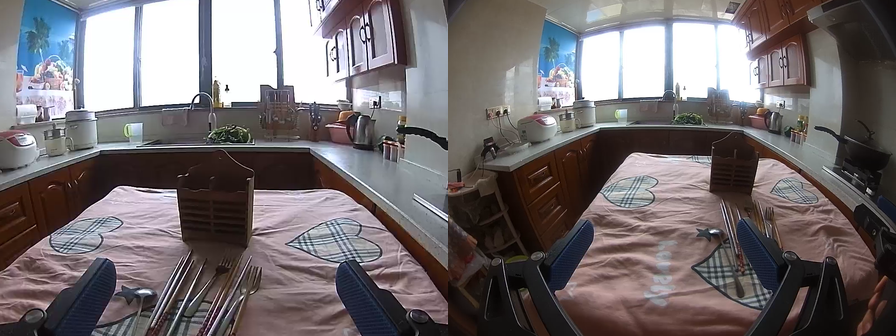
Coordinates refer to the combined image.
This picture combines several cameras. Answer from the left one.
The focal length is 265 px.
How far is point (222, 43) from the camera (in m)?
2.151
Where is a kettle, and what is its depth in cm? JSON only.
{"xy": [362, 131], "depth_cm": 149.8}
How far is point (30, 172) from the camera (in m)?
1.076
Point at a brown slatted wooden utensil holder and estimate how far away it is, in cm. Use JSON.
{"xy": [215, 210], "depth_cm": 51.4}
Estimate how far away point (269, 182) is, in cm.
163.9
